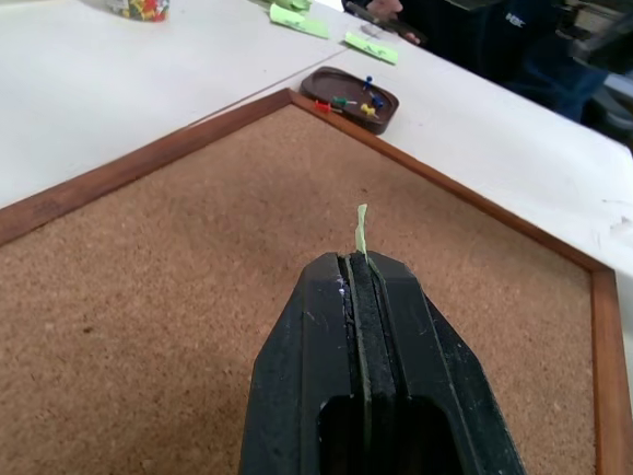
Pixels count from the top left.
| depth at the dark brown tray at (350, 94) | 42.1cm |
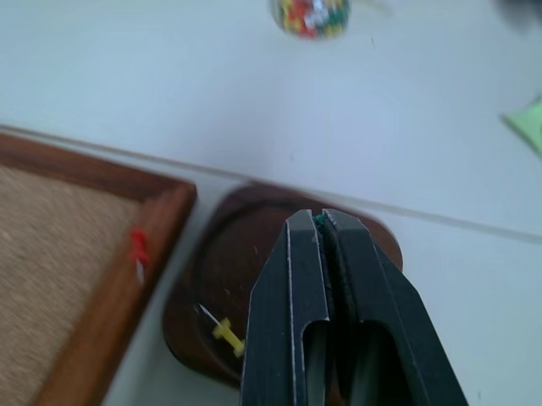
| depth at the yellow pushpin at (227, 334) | 13.4cm |
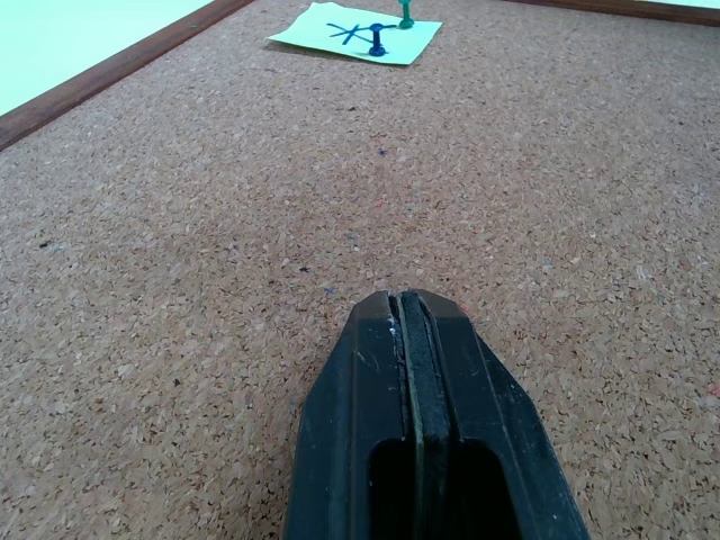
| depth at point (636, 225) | 12.9cm |
